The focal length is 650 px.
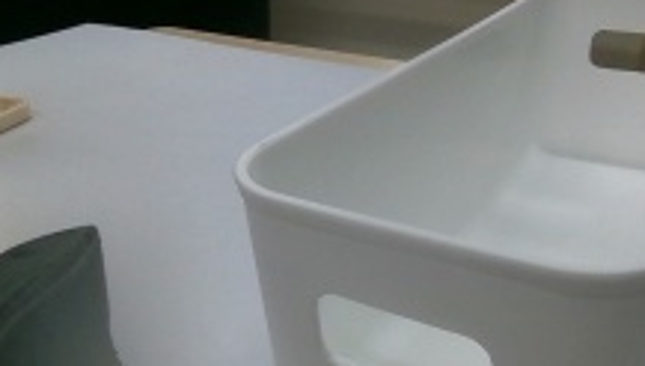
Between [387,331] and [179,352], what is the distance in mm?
77

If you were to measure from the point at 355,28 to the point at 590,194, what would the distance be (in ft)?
5.035

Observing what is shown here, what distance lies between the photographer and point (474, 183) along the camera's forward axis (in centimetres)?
29.9

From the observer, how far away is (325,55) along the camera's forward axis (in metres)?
0.668

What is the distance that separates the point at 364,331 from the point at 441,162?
74mm

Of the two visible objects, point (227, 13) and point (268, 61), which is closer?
point (268, 61)

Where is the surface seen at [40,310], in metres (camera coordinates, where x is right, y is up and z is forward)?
(-0.030, -0.014, 0.071)

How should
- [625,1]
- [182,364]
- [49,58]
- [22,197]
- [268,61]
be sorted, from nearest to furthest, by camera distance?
1. [182,364]
2. [625,1]
3. [22,197]
4. [268,61]
5. [49,58]

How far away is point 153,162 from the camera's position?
397 millimetres

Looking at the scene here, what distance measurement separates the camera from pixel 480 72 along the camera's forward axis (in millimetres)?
275

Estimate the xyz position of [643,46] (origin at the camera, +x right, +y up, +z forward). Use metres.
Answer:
(0.713, 0.304, 1.399)

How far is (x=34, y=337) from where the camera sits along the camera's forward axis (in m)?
0.070

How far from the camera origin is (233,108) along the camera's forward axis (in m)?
0.473

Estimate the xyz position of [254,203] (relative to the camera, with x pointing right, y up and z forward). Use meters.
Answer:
(-0.015, -0.005, 0.141)

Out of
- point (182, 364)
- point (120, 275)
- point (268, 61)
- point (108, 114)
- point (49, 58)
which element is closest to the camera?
point (182, 364)

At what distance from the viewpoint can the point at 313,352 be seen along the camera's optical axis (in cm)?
15.5

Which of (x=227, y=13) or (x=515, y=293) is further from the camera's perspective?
(x=227, y=13)

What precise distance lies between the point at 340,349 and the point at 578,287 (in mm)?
139

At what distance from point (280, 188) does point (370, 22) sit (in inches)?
65.53

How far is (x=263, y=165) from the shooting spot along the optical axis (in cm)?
15.9

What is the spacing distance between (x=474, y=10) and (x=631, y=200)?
1.357 meters

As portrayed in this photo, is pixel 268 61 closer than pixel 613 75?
No

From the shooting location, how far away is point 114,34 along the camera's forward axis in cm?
69.8
